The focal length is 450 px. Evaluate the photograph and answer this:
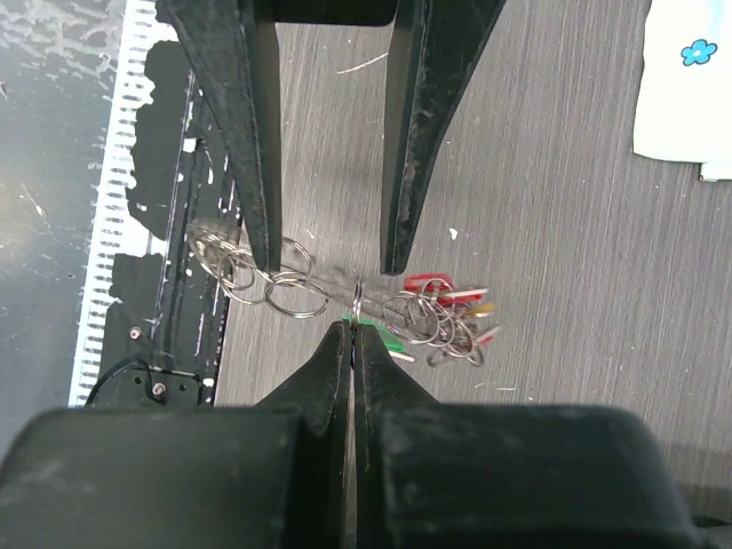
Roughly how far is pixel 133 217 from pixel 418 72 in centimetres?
37.5

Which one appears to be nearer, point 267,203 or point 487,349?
point 267,203

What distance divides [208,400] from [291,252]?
156mm

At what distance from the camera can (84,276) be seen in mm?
402

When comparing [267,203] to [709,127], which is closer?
[267,203]

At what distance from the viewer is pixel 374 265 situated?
0.41 metres

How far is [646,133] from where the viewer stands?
410mm

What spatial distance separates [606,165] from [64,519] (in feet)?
1.55

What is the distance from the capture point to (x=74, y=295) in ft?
1.32

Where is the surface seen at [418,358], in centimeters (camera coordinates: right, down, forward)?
(5.4, 7.3, 41.5)

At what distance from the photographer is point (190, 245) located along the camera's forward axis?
0.40 m

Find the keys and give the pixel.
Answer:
[445, 312]

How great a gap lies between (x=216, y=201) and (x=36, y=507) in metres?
0.40

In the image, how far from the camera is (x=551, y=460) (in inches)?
1.26

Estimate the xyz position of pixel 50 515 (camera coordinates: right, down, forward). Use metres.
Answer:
(-0.021, 0.016, 0.030)

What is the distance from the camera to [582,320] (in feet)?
1.37

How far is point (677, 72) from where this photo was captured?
1.335ft
